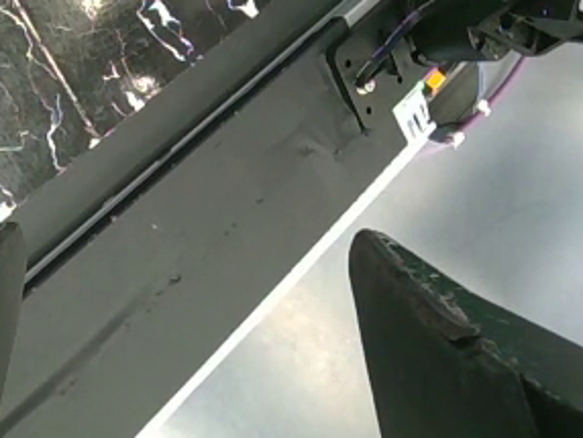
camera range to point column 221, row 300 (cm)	52.4
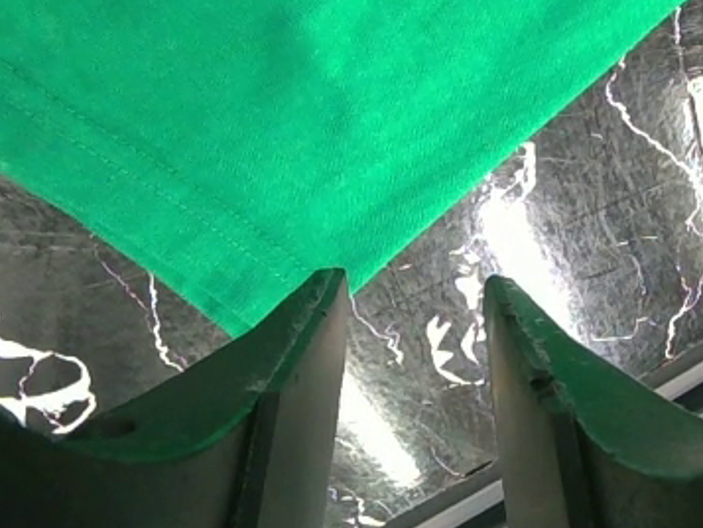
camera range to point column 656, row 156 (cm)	23.2
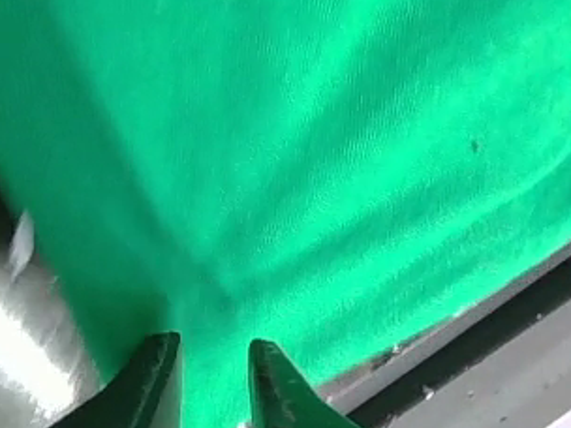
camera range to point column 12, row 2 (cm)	9.4
